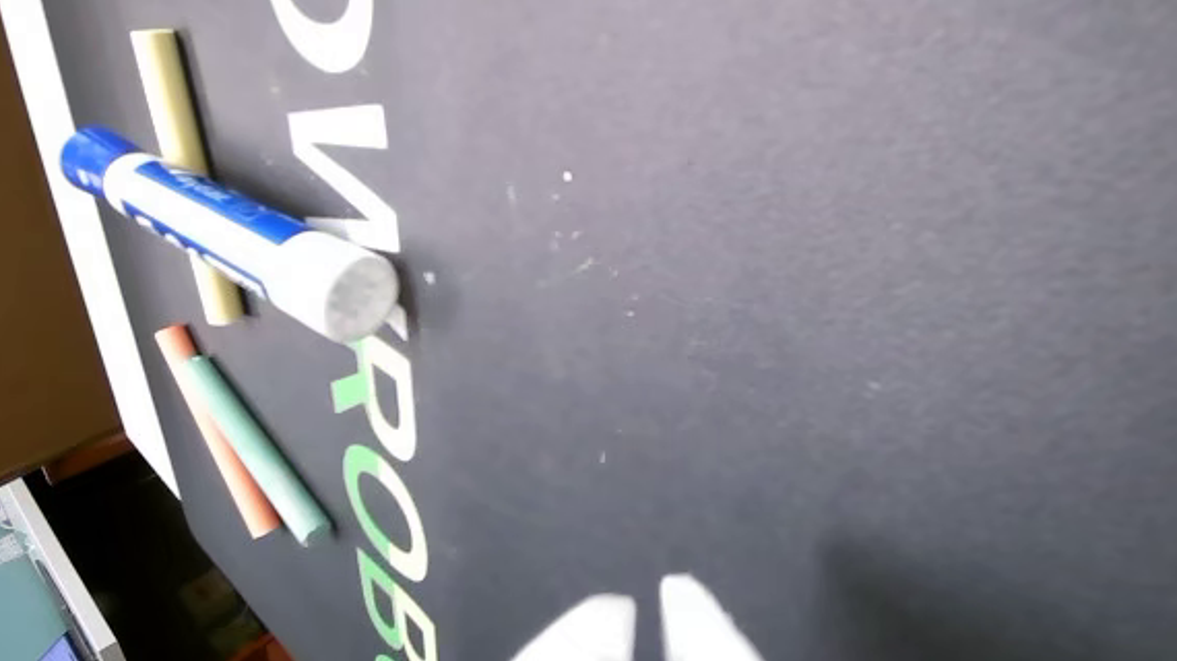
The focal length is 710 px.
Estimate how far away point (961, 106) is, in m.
0.069
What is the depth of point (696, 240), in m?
0.094
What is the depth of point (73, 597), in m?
1.464
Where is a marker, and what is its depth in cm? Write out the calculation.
Pixel: (219, 226)
Edges: (212, 266), (244, 194)
Size in pixels = sqrt((244 - 212)**2 + (266 - 194)**2) = 79 px
Real size ~ 1.7 cm
Depth = focal length * real size / size in pixels = 710 * 1.7 / 79 = 15.3 cm
